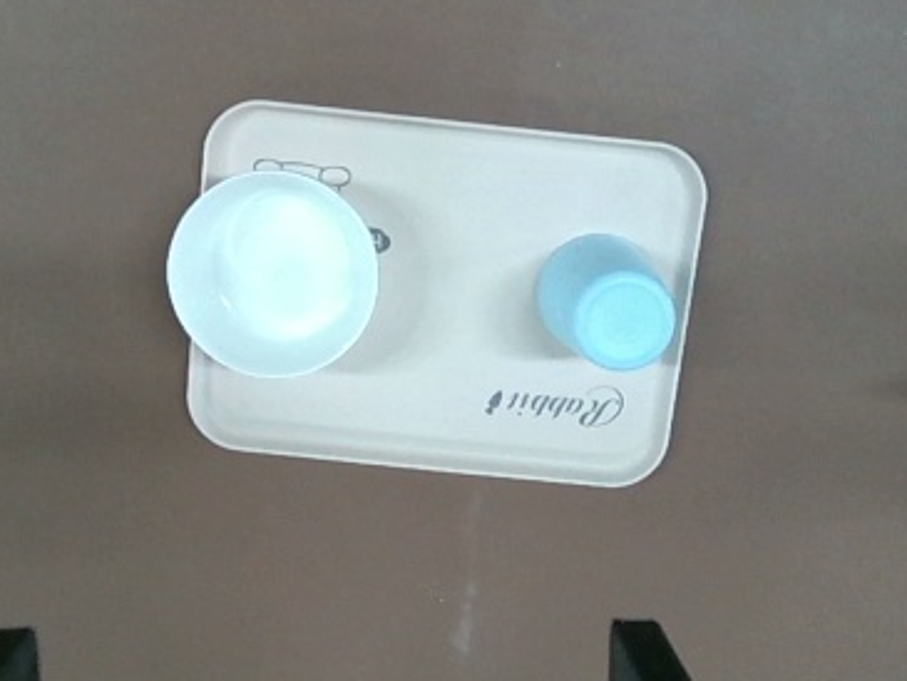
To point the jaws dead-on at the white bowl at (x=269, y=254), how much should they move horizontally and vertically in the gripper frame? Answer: You'd move 6.3 cm to the left and 3.9 cm up.
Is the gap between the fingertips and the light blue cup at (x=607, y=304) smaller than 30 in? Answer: yes
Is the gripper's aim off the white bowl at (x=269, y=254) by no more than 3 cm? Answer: no
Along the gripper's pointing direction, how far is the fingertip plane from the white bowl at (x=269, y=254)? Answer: The white bowl at (x=269, y=254): 41.9 cm.
